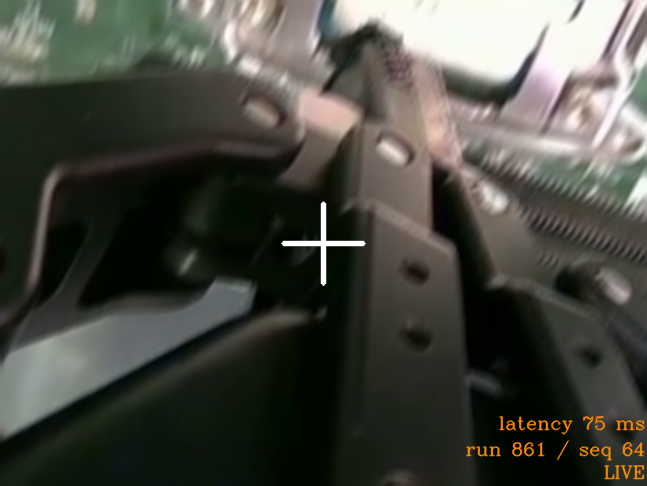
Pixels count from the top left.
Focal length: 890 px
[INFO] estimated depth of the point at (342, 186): 11.0 centimetres
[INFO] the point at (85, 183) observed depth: 9.1 centimetres
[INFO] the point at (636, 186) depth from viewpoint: 19.1 centimetres
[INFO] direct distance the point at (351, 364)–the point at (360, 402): 0.5 centimetres
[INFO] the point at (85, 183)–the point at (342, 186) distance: 3.3 centimetres
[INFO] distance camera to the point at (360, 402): 7.5 centimetres
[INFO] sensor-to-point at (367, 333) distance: 8.3 centimetres
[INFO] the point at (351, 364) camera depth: 7.9 centimetres
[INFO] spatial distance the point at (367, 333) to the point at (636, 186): 12.7 centimetres
